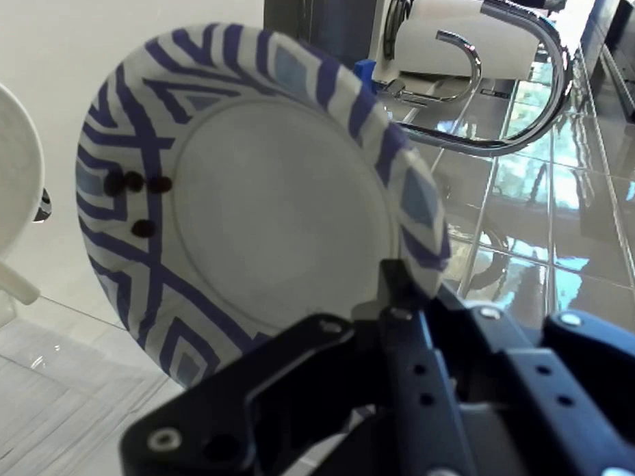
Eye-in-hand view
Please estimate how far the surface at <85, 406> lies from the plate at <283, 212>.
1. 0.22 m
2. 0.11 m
1. 0.22 m
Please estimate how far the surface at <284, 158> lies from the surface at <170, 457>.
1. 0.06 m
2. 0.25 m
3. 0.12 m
3. 0.12 m
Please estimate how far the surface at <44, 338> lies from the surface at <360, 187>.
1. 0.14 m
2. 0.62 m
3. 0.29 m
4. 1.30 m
3. 0.29 m
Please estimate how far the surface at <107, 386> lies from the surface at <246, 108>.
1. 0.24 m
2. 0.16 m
1. 0.24 m
